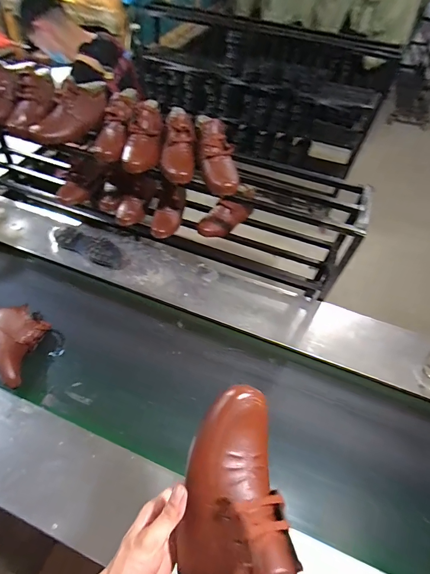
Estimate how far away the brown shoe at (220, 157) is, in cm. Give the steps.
Edges: (204, 116), (224, 197)
Physical size across the line of sight ≈ 23.8 cm
Apparent size = √((224 - 204)² + (197 - 116)²) = 83 px
Focal length ≈ 330 px
Depth = focal length · physical size / apparent size = 330 · 23.8 / 83 = 94.6 cm
